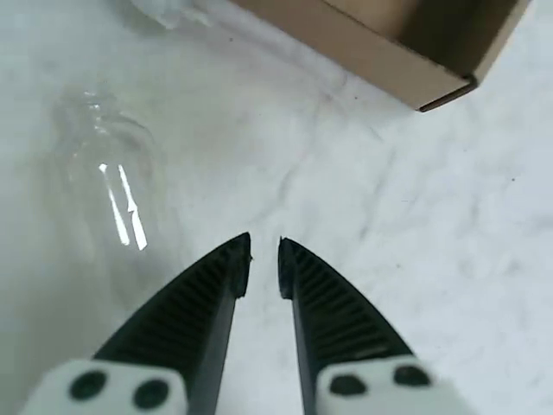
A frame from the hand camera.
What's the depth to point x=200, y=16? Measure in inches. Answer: I'd estimate 7.4 inches.
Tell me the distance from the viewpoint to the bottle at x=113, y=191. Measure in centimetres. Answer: The camera is 18.7 centimetres from the bottle at x=113, y=191.
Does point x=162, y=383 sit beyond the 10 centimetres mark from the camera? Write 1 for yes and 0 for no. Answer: 0
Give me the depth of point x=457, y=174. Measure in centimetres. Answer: It's roughly 19.4 centimetres from the lens.
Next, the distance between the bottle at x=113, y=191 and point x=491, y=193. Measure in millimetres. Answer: Roughly 184 millimetres.
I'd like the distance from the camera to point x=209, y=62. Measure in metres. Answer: It's 0.187 metres away.
